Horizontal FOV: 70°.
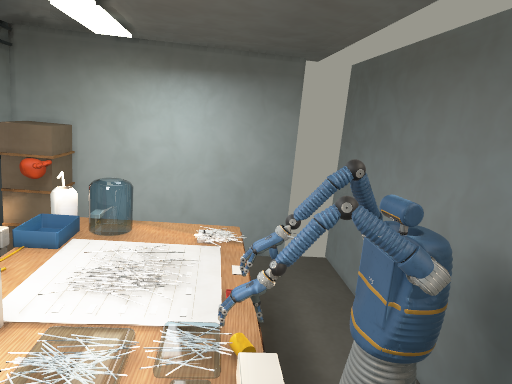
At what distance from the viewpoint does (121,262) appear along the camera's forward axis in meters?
2.688

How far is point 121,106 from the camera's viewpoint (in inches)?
178.76

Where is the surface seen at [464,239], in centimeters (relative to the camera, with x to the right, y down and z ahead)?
(141.4, 32.2, 247.1)

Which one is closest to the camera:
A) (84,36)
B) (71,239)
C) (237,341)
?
(237,341)

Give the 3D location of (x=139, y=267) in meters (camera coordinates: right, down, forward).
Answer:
(-0.842, 0.546, 2.634)

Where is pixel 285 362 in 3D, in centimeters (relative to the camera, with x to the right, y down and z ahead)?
(23.8, 137.7, 294.2)

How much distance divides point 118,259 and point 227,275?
32.68 inches

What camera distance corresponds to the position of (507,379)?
204.7cm

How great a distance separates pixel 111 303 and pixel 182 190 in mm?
2799

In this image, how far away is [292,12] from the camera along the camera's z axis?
2.733 metres

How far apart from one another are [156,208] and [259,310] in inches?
134.28

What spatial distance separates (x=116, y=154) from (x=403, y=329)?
403.5 cm

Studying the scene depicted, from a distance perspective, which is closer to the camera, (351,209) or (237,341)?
(351,209)

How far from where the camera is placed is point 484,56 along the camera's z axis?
2.407 metres

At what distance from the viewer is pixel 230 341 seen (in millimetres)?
1818

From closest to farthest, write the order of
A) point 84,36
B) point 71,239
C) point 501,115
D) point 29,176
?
point 501,115, point 71,239, point 29,176, point 84,36

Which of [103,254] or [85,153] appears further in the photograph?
[85,153]

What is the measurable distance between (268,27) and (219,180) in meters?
2.161

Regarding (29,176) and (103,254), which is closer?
(103,254)

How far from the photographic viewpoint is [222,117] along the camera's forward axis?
469.4 centimetres

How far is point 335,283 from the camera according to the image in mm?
4494

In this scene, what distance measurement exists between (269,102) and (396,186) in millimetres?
2044

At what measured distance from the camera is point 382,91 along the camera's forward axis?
3.875m
